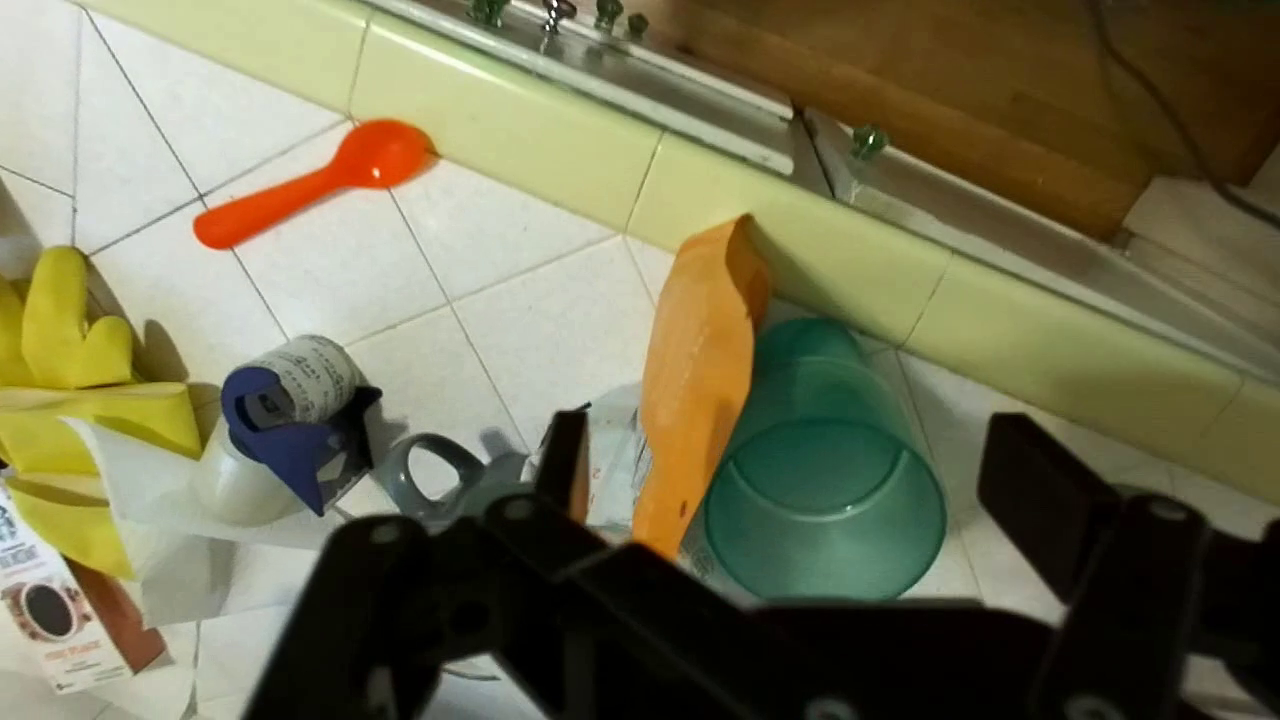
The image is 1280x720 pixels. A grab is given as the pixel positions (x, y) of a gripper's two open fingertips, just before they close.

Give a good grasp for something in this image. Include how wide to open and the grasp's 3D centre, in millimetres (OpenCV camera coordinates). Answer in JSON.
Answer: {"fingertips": [[290, 155], [327, 218]], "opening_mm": 36, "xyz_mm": [-182, -95, 397]}

